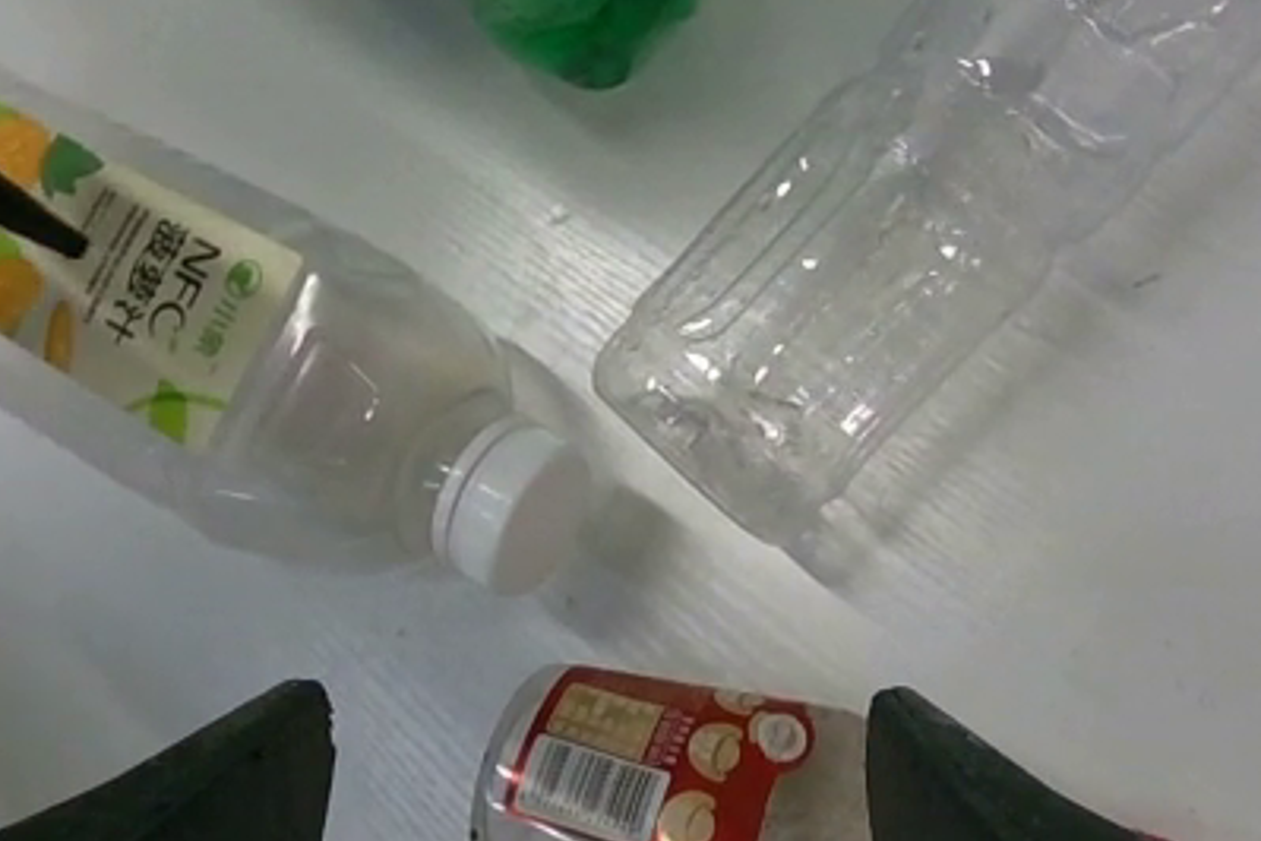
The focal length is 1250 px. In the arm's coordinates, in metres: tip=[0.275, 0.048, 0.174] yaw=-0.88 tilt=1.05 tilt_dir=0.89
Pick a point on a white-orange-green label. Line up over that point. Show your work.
White-orange-green label: at (159, 317)
Where the gripper would land: (824, 725)
Gap right in the image: about -0.142 m
Gap up in the image: about 0.093 m
Image right, in the arm's axes = (cos(yaw), sin(yaw)) = (cos(-0.88), sin(-0.88)) = (0.637, -0.771)
Image up, in the arm's axes = (-sin(yaw), cos(yaw)) = (0.771, 0.637)
Move = gap right * image right + gap up * image up = -0.142 * (0.637, -0.771) + 0.093 * (0.771, 0.637) = (-0.019, 0.169) m
New position = tip + move = (0.275, 0.048) + (-0.019, 0.169) = (0.256, 0.217) m
Length of the move = sqrt((-0.019)^2 + 0.169^2) = 0.170 m
Lined up already (within 0.02 m)? 0.170 >= 0.02, so no
